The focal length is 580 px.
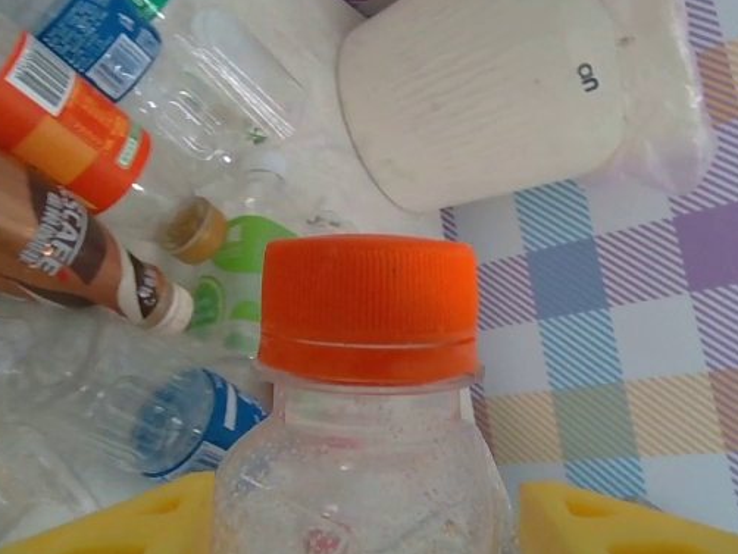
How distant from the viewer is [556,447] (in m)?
0.705

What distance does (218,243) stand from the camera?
35.5cm

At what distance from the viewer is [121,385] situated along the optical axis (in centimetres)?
31.9

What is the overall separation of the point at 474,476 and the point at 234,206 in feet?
1.070

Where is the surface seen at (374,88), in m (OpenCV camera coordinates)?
(0.005, -0.183, 0.566)

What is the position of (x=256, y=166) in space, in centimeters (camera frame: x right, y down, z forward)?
(-7.9, -7.7, 40.5)

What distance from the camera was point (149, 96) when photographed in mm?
320

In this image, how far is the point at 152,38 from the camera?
315 millimetres

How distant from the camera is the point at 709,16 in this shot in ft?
2.109

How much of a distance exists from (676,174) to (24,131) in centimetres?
51.4

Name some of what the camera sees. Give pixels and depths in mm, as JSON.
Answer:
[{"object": "bin", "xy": [497, 68], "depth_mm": 498}, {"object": "orange-capped bottle", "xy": [366, 379], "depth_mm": 79}]

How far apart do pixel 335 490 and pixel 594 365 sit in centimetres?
67.4

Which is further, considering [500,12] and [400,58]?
[400,58]

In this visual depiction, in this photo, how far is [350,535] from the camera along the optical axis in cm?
7.5

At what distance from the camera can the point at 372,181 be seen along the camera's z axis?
2.002 ft

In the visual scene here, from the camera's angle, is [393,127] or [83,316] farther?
[393,127]

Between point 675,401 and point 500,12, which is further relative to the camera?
point 675,401

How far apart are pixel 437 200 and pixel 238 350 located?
34.7 cm
